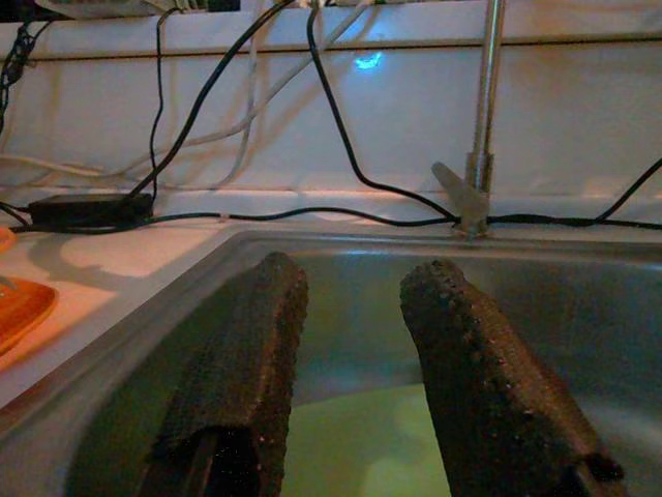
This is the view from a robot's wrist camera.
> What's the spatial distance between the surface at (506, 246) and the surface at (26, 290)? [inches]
~16.4 in.
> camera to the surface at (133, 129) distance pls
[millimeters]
~521 mm.
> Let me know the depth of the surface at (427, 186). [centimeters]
~49.9 cm.
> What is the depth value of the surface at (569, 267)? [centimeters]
~40.6 cm.
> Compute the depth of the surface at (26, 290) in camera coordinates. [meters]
~0.277 m.
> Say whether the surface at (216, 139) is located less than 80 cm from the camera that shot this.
Yes.
